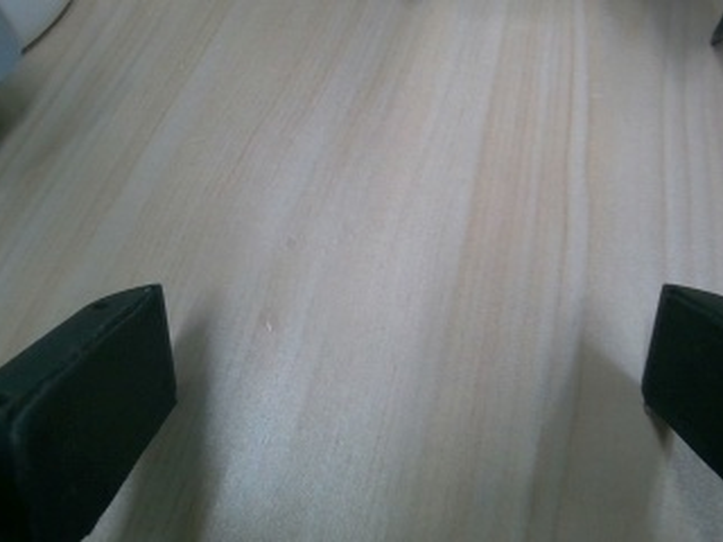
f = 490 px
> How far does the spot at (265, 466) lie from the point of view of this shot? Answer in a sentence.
In camera coordinates, the spot at (265, 466) has a depth of 8.9 cm.
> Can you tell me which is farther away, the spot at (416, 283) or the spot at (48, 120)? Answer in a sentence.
When the spot at (416, 283) and the spot at (48, 120) are compared by camera distance, the farther is the spot at (48, 120).
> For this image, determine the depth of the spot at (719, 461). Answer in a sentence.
The depth at the spot at (719, 461) is 7.2 cm.
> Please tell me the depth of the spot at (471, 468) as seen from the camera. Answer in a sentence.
The spot at (471, 468) lies at roughly 9.0 cm from the camera.
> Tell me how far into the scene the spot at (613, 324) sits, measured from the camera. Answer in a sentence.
Seen from the camera, the spot at (613, 324) lies at a depth of 10.4 cm.
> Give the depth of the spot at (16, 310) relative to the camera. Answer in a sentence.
As far as I can tell, the spot at (16, 310) is 10.3 cm from the camera.
